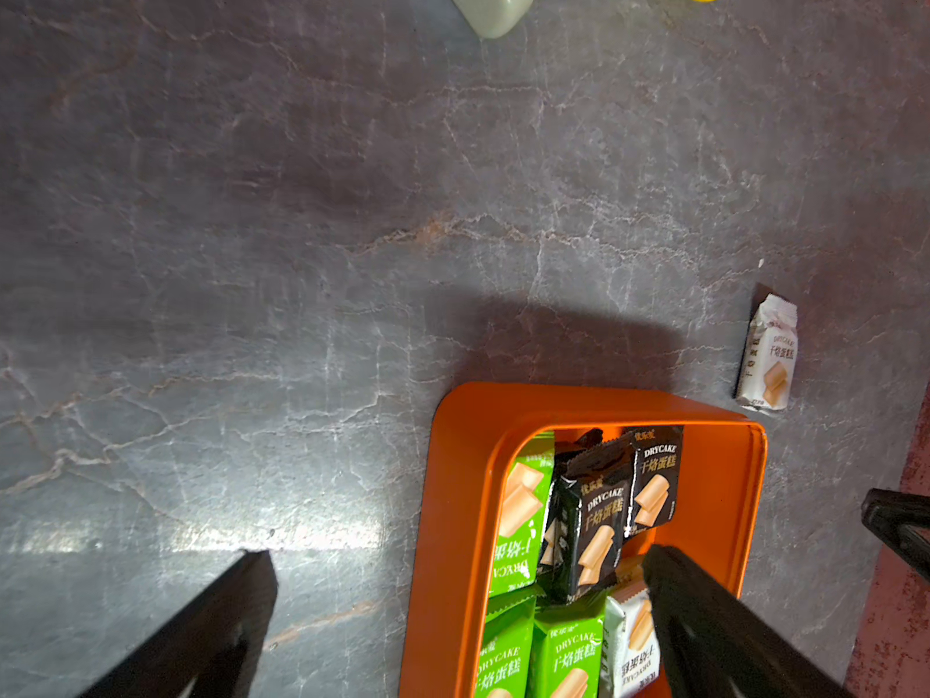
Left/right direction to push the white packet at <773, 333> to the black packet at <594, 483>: left.
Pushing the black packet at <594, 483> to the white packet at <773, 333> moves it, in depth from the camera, farther
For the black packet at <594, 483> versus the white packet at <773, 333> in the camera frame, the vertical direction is down.
